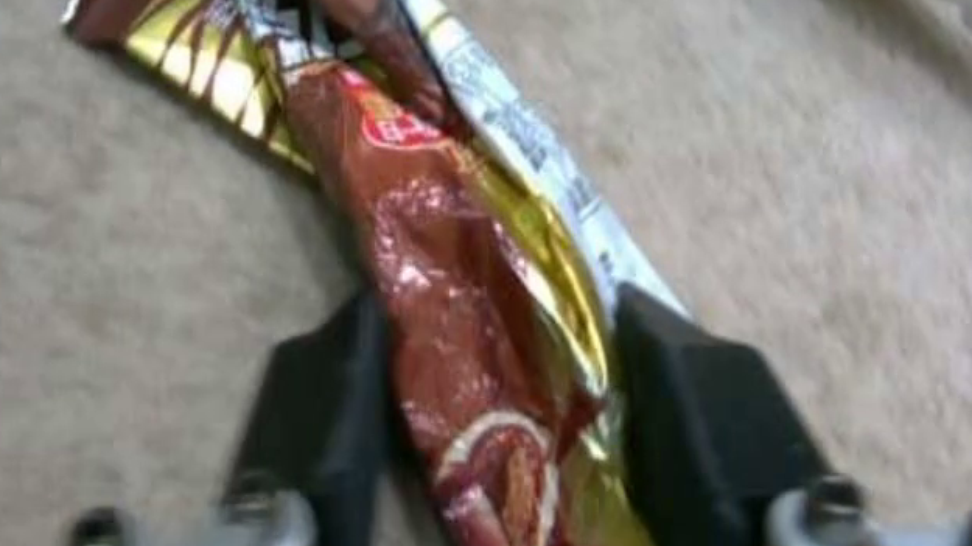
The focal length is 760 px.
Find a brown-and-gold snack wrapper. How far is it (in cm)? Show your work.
Location: (498, 257)
Edge pixels: (392, 376), (616, 219)
Size in the image = sqrt((616 - 392)^2 + (376 - 219)^2) = 274 px
Actual size: about 4.7 cm
Depth = focal length * actual size / size in the image = 760 * 4.7 / 274 = 13.0 cm
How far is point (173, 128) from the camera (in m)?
0.155
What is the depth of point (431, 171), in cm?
13.5
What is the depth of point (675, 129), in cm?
19.9
